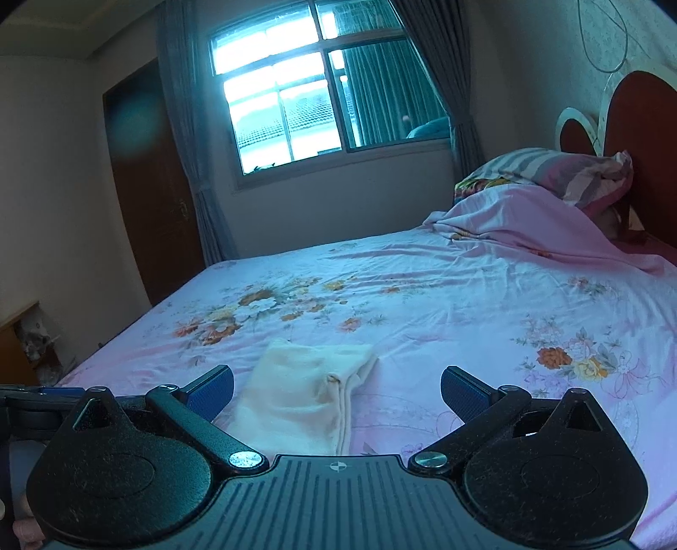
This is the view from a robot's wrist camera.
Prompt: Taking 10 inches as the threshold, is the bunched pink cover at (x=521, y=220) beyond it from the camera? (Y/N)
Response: Y.

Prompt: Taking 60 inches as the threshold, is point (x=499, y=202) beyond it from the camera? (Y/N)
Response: N.

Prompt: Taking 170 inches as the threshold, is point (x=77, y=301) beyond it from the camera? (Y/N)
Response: N.

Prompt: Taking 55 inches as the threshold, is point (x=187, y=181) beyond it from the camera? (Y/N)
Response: Y.

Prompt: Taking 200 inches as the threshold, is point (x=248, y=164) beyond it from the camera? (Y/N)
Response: N.

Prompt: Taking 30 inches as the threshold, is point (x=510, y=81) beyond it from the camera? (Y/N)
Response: Y.

